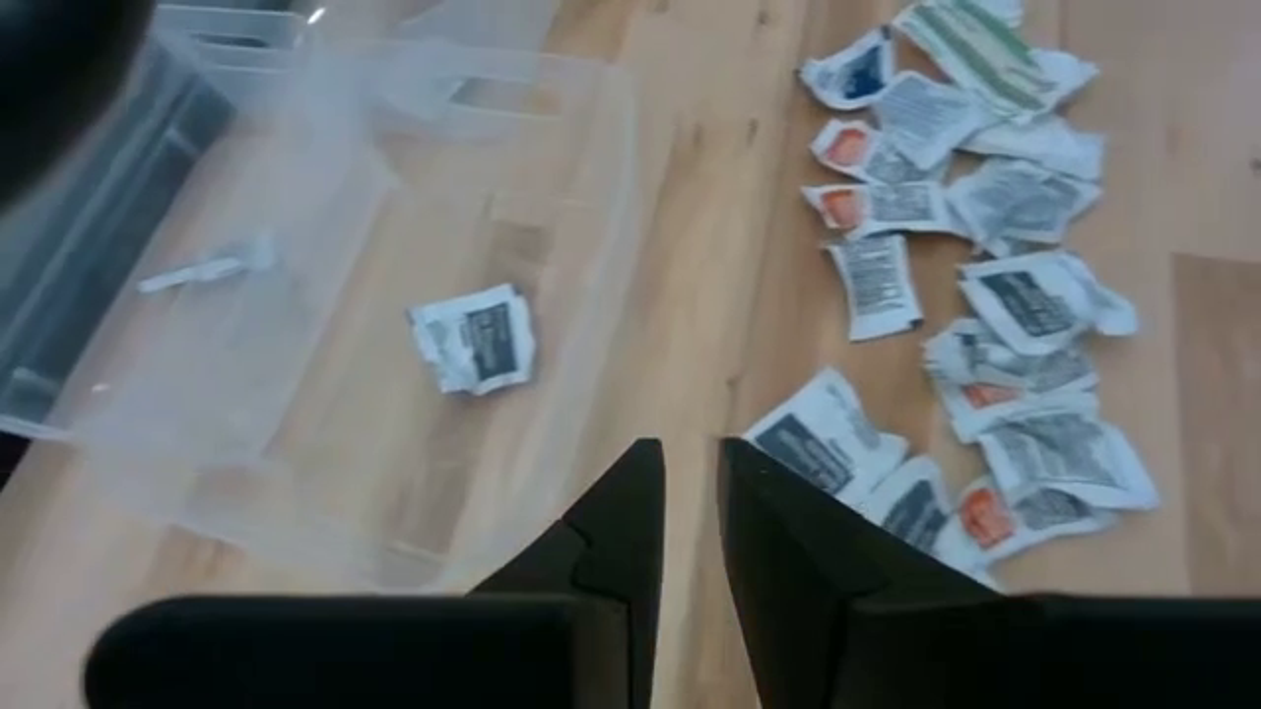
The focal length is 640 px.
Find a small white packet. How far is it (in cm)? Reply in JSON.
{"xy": [873, 258], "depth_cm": 27.2}
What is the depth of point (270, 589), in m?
0.261
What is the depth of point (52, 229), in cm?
30.9
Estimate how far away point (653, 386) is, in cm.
27.2
